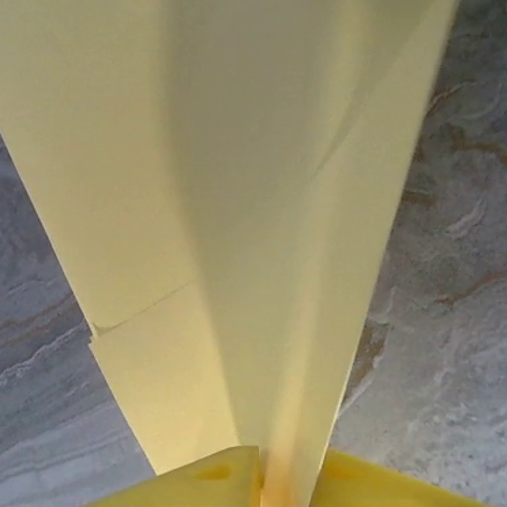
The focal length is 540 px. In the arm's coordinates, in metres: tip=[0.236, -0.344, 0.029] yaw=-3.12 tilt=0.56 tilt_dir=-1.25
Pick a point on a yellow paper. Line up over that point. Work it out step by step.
Yellow paper: at (209, 108)
Going straight down, the gripper lands at: (273, 474)
Gap right in the picture ≈ -0.012 m
Gap up in the picture ≈ 0.066 m
Picture right, in the arm's axes = (cos(yaw), sin(yaw)) = (cos(-3.12), sin(-3.12)) = (-1.000, -0.022)
Picture up, in the arm's axes = (-sin(yaw), cos(yaw)) = (0.022, -1.000)
Move = gap right × picture right + gap up × picture up = -0.012 × (-1.000, -0.022) + 0.066 × (0.022, -1.000) = (0.013, -0.066) m
Goal = tip + move = (0.236, -0.344) + (0.013, -0.066) = (0.249, -0.410) m
Distance to move = √(0.013² + (-0.066)²) = 0.067 m
Lined up already (within 0.02 m)? 0.067 ≥ 0.02, so no
